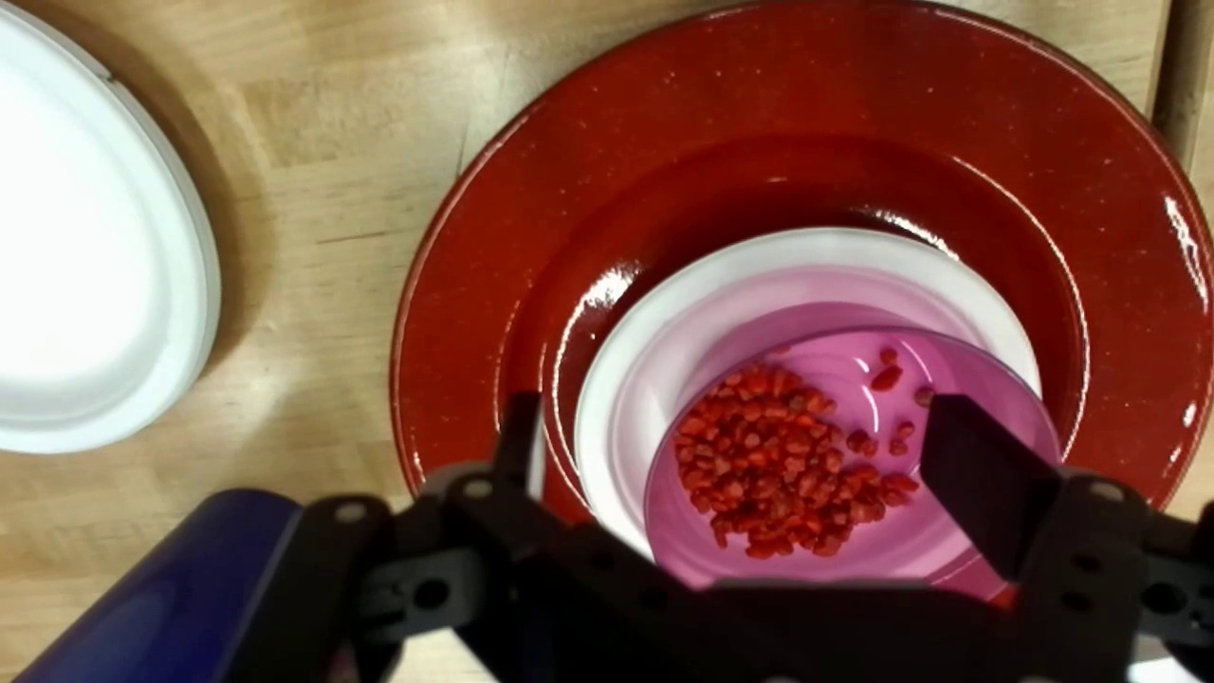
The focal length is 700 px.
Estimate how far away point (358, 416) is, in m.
0.26
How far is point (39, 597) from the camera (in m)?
0.31
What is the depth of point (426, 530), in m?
0.11
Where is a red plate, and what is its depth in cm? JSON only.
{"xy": [806, 77], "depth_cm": 19.1}
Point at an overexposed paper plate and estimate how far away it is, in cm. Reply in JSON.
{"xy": [65, 236], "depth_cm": 22.7}
